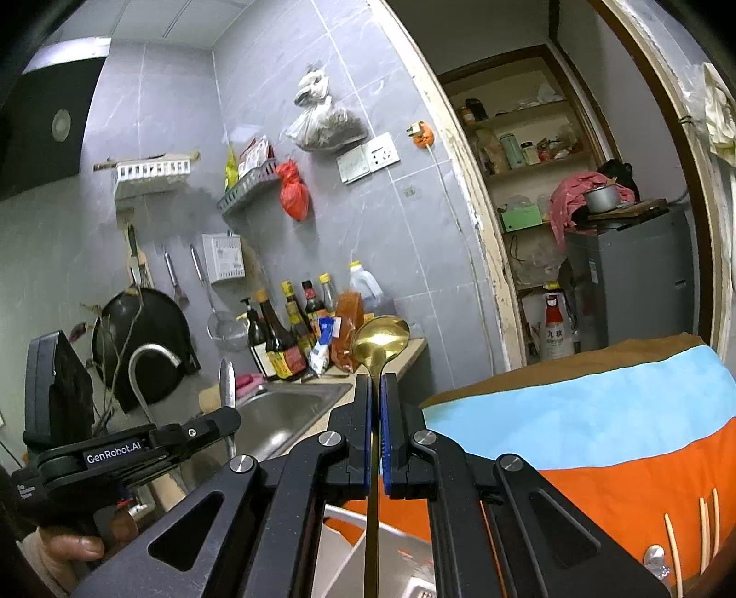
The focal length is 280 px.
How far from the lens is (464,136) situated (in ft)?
1.915

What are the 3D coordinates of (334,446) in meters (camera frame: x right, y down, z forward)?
(-0.010, 0.039, 0.074)

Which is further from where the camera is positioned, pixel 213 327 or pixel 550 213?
pixel 550 213

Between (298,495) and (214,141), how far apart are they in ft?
4.015

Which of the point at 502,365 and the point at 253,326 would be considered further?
the point at 253,326

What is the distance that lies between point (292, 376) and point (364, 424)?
0.728 m

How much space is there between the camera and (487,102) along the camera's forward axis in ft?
4.768

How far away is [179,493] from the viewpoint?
0.335 metres

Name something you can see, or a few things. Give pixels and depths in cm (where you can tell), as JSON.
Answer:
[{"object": "striped cloth", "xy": [597, 428], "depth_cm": 22.5}, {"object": "dark wok", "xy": [143, 340]}, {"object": "gold spoon", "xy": [380, 340], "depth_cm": 13.3}, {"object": "tap", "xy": [133, 375], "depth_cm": 45.1}]

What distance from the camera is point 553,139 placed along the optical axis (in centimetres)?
133.3

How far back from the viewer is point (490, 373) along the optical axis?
70.4 centimetres

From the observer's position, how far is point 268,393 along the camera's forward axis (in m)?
0.742

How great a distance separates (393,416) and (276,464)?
4.1 centimetres

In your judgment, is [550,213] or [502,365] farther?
[550,213]

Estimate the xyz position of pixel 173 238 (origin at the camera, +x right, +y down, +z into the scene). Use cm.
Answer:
(-61.5, -22.5, 71.1)

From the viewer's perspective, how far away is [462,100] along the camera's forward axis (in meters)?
1.525

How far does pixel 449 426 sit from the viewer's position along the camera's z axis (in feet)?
1.166

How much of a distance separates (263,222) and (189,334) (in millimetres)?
464
